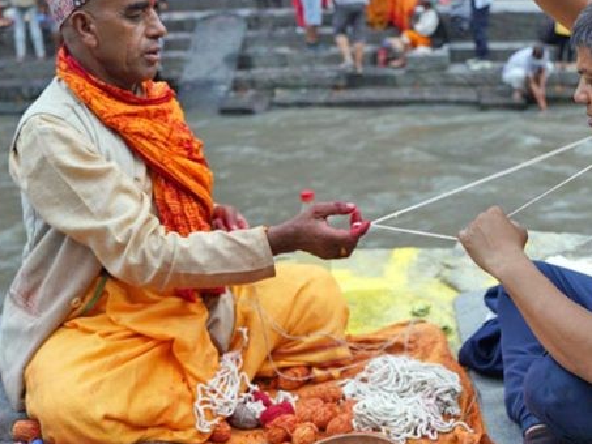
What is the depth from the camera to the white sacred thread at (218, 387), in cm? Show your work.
Edges: (243, 365), (195, 424)
Actual span across the view ≈ 27.9 cm
Span in the image = sqrt((243 - 195)^2 + (424 - 365)^2) = 76 px
Focal length ≈ 930 px
Depth = focal length * actual span / span in the image = 930 * 27.9 / 76 = 341.4 cm
